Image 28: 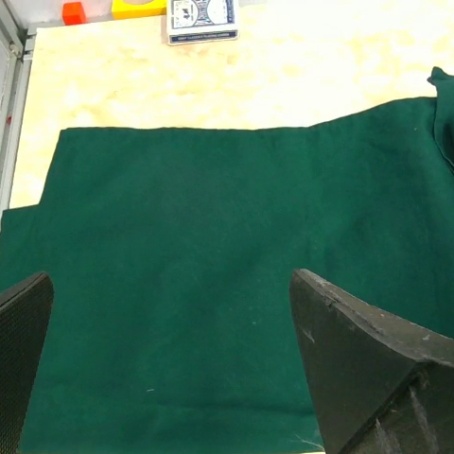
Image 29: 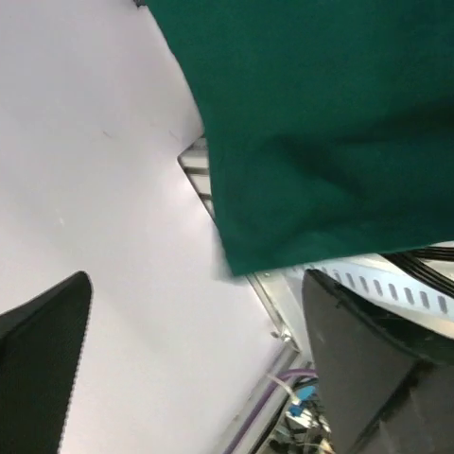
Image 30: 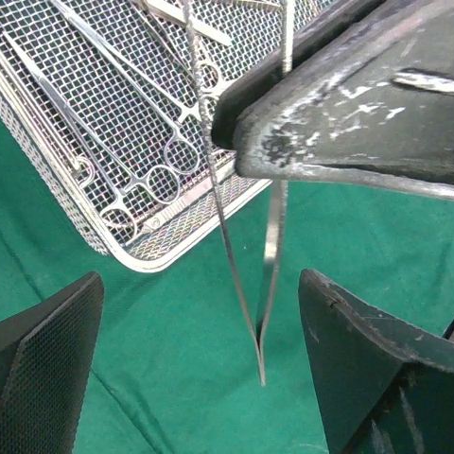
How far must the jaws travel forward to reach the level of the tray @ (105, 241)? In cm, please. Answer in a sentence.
Depth-wise, along the approach, the tray @ (105, 241) lies in front of the fingers by 5.8cm.
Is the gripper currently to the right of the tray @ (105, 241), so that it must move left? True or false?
true
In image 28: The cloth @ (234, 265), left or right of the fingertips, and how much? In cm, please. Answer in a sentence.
The off-center distance of the cloth @ (234, 265) from the gripper centerline is 6.1cm right.
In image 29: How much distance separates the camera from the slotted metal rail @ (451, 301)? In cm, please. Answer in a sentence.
The z-distance from the camera to the slotted metal rail @ (451, 301) is 25.4cm.
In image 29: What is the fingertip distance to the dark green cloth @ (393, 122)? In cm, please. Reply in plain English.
Straight-line range from the fingertips to the dark green cloth @ (393, 122): 12.1cm.
